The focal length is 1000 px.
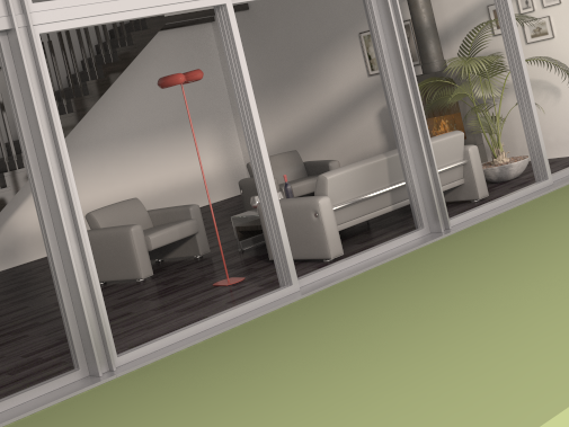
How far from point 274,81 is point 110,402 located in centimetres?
927

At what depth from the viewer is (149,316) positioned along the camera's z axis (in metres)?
7.85

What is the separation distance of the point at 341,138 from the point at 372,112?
0.75 meters

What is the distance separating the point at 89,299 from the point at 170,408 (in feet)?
4.02

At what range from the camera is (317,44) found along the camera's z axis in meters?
13.6

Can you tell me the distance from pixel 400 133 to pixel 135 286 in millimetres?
2898

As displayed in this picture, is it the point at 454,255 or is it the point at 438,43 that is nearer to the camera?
the point at 454,255

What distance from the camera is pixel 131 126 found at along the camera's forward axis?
14262 millimetres

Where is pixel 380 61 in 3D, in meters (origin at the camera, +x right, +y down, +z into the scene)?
(0.79, -1.26, 8.19)

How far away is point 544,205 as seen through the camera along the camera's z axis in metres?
8.48

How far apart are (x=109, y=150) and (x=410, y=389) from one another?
993 centimetres

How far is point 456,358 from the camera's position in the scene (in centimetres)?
501

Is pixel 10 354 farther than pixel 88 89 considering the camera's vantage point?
No

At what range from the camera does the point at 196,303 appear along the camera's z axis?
25.9 ft

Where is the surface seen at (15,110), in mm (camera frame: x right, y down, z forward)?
(-1663, -632, 6126)

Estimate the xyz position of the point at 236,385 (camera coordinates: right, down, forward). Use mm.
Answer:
(-259, 913, 5457)

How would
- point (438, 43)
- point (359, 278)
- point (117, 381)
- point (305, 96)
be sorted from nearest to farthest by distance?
point (117, 381) → point (359, 278) → point (438, 43) → point (305, 96)

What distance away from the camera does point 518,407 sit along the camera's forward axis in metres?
4.20

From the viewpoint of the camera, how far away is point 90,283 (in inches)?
247

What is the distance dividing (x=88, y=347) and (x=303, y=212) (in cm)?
257

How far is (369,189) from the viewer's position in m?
8.59

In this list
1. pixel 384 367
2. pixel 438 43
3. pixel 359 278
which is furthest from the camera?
pixel 438 43
